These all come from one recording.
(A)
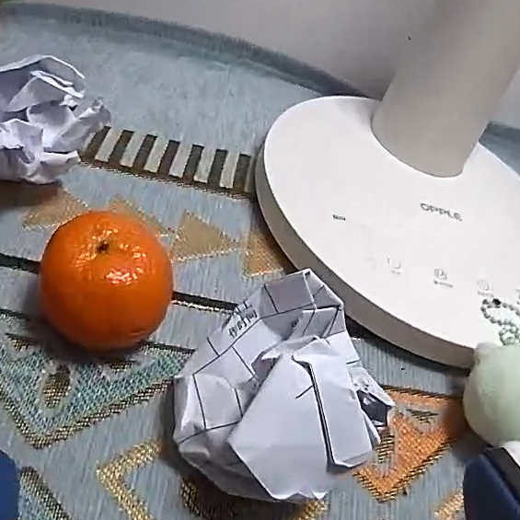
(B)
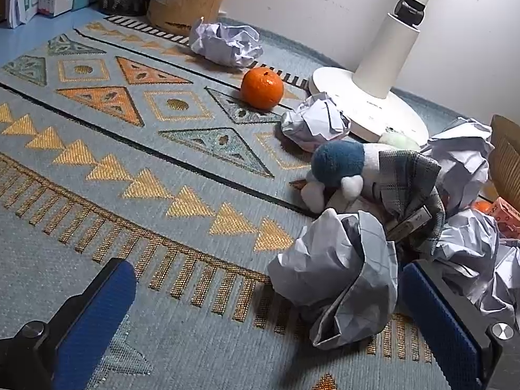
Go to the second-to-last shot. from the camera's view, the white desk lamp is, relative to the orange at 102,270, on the right.
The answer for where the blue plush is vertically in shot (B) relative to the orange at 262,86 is down.
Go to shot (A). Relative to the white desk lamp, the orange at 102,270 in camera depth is closer.
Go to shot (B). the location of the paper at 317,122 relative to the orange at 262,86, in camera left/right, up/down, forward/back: 4.2 cm to the right, 3.6 cm down and 3.1 cm back
